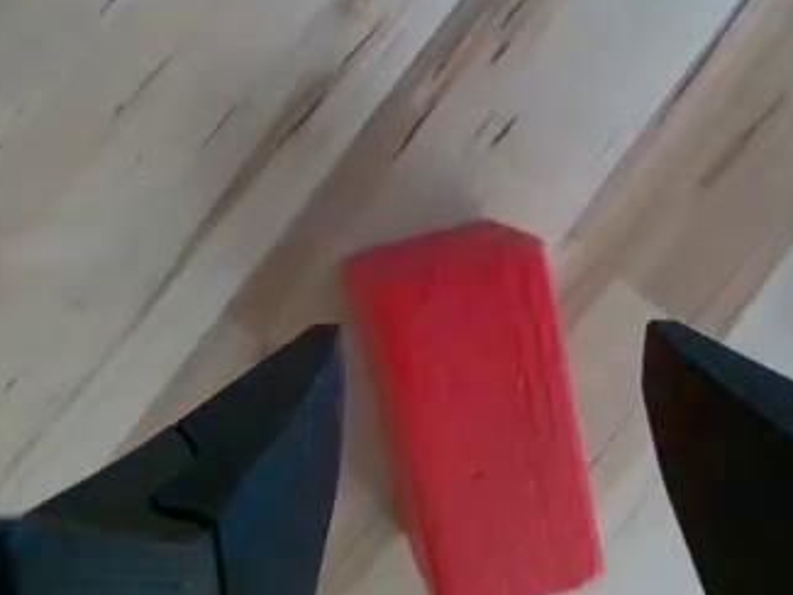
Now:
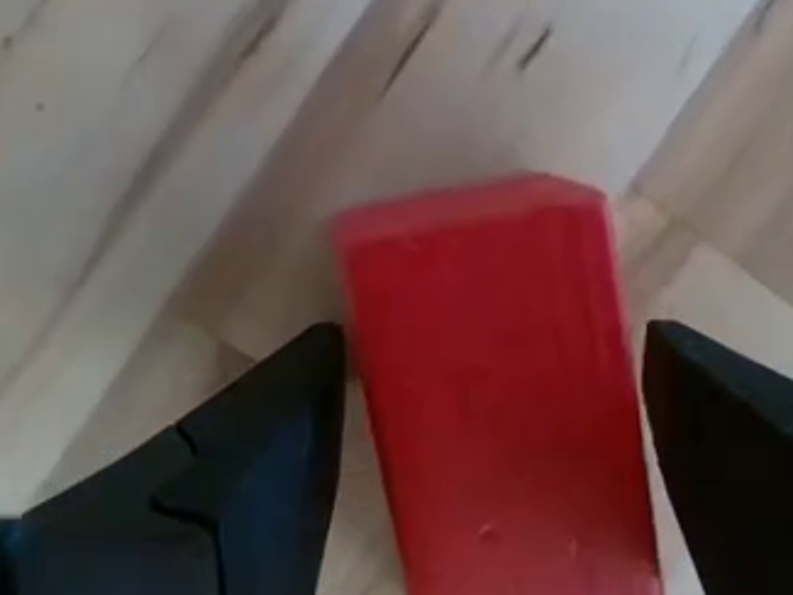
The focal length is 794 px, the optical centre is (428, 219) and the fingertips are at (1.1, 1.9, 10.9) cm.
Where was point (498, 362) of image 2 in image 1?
[479, 359]
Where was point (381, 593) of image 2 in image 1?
[380, 526]
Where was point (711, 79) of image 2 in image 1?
[625, 160]
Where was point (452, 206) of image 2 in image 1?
[447, 250]
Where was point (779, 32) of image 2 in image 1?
[674, 128]
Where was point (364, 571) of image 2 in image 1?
[367, 508]
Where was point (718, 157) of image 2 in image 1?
[629, 216]
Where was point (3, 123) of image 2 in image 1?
[110, 170]
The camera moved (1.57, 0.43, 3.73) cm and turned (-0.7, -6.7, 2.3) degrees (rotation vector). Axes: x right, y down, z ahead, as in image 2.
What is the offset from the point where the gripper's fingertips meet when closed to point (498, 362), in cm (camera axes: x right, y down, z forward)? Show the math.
In image 1: (479, 359)
Lens distortion: small
Without the rotation = (479, 359) rotated by (0.7, 6.7, -2.3) degrees = (579, 347)
Parallax in x = 579 - 498 = 81 px
Pixels from centre = 579 - 428 = 151 px
Depth = (focal length * move right - pixels from centre * move ahead) / parallax = (794 * 1.57 - 151 * 3.73) / 81 = (1246.58 - 563.23) / 81 = 683.35 / 81 = 8.4 cm
Right of the camera = (x - centre x) * depth / focal length = (498 - 428) * 8.4 / 794 = 0.7 cm
Down from the camera = (y - centre y) * depth / focal length = (362 - 219) * 8.4 / 794 = 1.5 cm
From the fingertips = (right, down, depth) - fingertips = (0.7, 1.5, 8.4) - (1.1, 1.9, 10.9) = (-0.4, -0.4, -2.5) cm
Between the fingers? maybe
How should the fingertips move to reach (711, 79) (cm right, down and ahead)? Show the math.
In image 1: (625, 160)
Lens distortion: small
Without the rotation = (625, 160) rotated by (0.7, 6.7, -2.3) degrees = (724, 138)
Parallax in y = 138 - 79 = 59 px
Pixels from centre = 138 - 219 = -81 px
Depth = (focal length * move down - pixels from centre * move ahead) / parallax = (794 * 0.43 - (-81) * 3.73) / 59 = (341.42 - (-302.13)) / 59 = 643.55 / 59 = 10.9 cm
Right of the camera = (x - centre x) * depth / focal length = (711 - 428) * 10.9 / 794 = 3.9 cm
Down from the camera = (y - centre y) * depth / focal length = (79 - 219) * 10.9 / 794 = -1.9 cm
From the fingertips = (right, down, depth) - fingertips = (3.9, -1.9, 10.9) - (1.1, 1.9, 10.9) = (2.8, -3.8, 0.0) cm
Between the fingers? no
